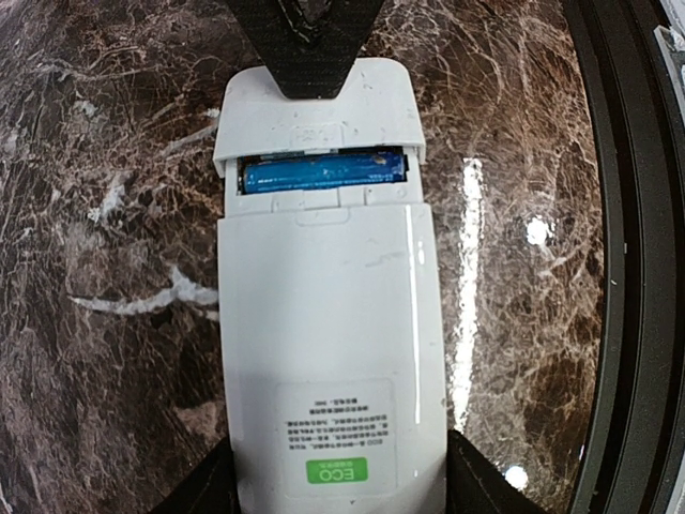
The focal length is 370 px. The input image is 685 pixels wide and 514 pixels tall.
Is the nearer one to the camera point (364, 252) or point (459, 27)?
point (364, 252)

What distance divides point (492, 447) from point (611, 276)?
2.66 inches

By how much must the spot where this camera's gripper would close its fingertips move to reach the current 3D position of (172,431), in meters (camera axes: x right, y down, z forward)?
(-0.053, 0.000, 0.007)

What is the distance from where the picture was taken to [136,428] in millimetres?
100

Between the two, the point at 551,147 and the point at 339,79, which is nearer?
the point at 339,79

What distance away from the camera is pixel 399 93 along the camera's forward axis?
9.3cm

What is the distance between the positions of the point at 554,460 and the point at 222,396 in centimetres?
10.8

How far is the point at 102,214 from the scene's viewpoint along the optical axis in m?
0.110

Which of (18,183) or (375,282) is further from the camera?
(18,183)

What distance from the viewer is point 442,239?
103 millimetres

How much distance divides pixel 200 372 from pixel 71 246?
0.221 ft

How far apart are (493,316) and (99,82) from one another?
170mm

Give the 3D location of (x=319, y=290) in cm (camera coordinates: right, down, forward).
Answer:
(-0.3, 0.8, 8.6)

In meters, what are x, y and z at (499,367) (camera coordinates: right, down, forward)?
(0.049, 0.032, 0.097)

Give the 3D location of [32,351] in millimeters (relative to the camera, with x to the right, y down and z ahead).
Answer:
(-116, 36, 105)

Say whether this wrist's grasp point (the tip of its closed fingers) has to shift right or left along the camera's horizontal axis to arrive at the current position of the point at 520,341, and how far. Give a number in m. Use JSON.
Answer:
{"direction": "right", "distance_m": 0.053}

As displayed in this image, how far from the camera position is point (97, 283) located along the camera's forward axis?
10.7 centimetres

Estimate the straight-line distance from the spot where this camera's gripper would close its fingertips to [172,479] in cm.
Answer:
5.8

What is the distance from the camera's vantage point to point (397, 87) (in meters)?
0.094

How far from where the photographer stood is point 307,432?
8.1 cm

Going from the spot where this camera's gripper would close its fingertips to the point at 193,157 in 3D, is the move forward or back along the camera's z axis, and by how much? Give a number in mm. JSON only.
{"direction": "forward", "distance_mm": 18}

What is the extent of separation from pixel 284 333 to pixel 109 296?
0.067 metres

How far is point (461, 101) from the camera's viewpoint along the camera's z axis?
0.108 meters

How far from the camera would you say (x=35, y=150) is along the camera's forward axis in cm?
11.7

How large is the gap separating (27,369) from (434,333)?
0.485 ft
